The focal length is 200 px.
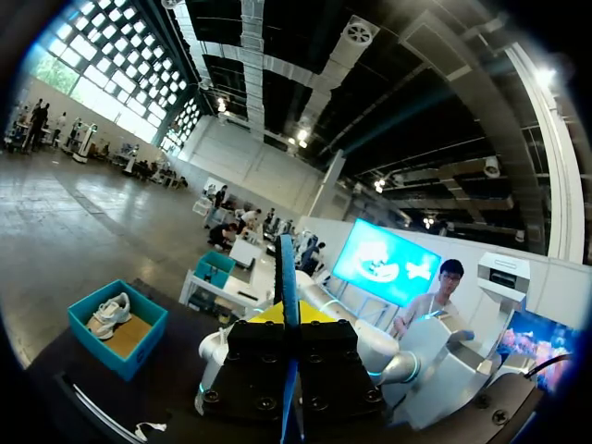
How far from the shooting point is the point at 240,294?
162.1 cm

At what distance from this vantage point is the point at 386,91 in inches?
116.97

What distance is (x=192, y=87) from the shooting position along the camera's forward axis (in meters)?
6.17

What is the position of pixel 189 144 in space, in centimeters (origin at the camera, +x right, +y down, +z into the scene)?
(-482.7, -374.6, 747.8)

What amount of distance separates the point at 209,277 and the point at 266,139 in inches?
293.06

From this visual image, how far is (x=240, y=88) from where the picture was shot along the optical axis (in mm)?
5242

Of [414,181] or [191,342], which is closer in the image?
[191,342]

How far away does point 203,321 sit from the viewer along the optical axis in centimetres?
93.3

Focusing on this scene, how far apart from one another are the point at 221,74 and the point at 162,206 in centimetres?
478.2

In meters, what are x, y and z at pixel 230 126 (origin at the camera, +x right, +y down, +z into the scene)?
(-2.858, -4.496, 7.635)

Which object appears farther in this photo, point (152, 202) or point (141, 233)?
point (152, 202)

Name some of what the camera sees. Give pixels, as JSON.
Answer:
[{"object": "blue insole", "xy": [285, 272]}]

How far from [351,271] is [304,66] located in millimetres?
4033

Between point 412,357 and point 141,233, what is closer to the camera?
point 412,357

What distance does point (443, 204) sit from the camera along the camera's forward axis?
4.97 m

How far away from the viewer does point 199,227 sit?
5739 mm

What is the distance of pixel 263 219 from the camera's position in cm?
756.2

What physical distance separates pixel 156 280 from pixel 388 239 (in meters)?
2.92
